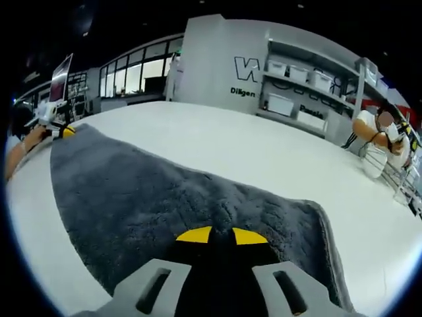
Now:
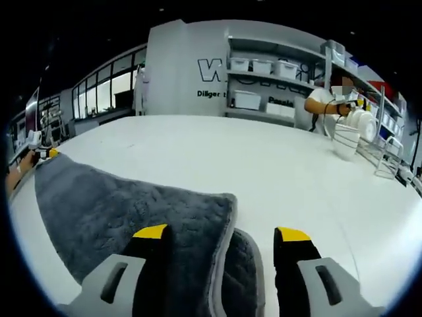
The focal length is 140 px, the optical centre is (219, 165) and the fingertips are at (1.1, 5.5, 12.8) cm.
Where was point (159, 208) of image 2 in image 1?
[250, 211]
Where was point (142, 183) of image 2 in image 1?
[215, 176]
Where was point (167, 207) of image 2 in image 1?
[259, 211]
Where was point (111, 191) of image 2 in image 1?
[175, 181]
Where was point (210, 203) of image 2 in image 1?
[296, 209]
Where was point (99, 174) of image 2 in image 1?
[147, 156]
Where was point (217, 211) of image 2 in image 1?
[304, 217]
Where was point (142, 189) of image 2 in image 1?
[220, 185]
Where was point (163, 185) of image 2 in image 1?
[243, 183]
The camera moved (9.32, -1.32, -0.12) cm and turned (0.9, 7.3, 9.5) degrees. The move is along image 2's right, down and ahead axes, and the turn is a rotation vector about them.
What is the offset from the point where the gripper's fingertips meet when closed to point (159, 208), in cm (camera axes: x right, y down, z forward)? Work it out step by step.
Match in image 1: (250, 211)
Lens distortion: too large to triangulate
Estimated depth ≈ 15.6 cm
Right of the camera ≈ -7.4 cm
Down from the camera ≈ 5.3 cm
Offset = (right, down, depth) − fingertips = (-7.4, 5.3, 15.6) − (1.1, 5.5, 12.8) = (-8.5, -0.2, 2.8) cm
If I closed now, would that point be between the fingertips? no
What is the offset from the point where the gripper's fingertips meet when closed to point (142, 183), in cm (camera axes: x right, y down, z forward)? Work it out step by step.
Match in image 1: (215, 176)
Lens distortion: too large to triangulate
Estimated depth ≈ 19.9 cm
Right of the camera ≈ -12.2 cm
Down from the camera ≈ 2.9 cm
Offset = (right, down, depth) − fingertips = (-12.2, 2.9, 19.9) − (1.1, 5.5, 12.8) = (-13.3, -2.6, 7.1) cm
If I closed now, would that point be between the fingertips? no
